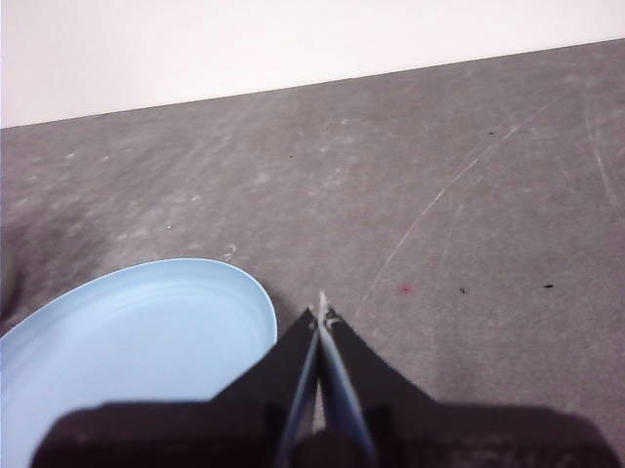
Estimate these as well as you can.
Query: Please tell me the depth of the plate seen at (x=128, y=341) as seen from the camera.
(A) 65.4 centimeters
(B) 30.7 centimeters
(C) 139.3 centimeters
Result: (B)
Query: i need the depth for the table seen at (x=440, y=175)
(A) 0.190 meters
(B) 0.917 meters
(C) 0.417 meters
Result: (C)
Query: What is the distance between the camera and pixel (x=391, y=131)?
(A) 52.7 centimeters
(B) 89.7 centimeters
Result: (A)
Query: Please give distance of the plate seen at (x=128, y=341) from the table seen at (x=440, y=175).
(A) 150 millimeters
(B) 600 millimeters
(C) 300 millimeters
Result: (C)
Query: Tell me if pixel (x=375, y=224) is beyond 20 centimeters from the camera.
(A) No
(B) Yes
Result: (B)
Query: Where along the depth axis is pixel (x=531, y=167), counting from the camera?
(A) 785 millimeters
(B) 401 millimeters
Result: (B)
